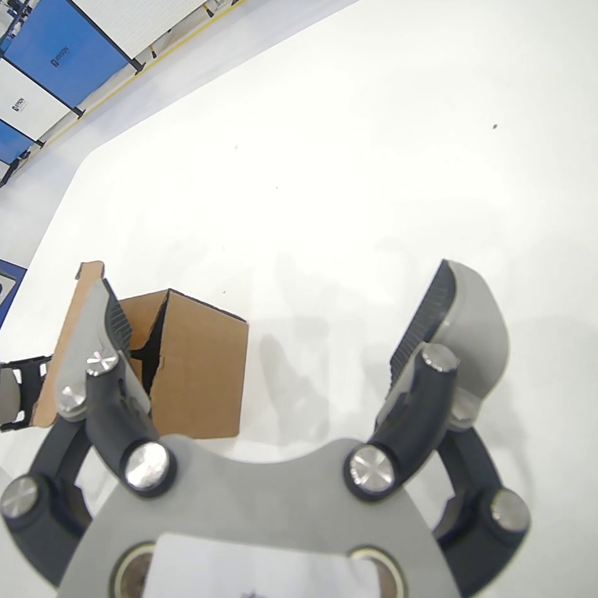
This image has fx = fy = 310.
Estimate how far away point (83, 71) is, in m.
3.64
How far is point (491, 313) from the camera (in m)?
0.08
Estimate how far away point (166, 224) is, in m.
0.38
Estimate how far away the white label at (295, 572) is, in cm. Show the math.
True span ≈ 3.4 cm
Opposite edges: (148, 572), (376, 572)
Span in pixels = 376 - 148 = 228 px
Distance = focal length × true span / span in pixels = 310 × 3.4 / 228 = 4.6 cm
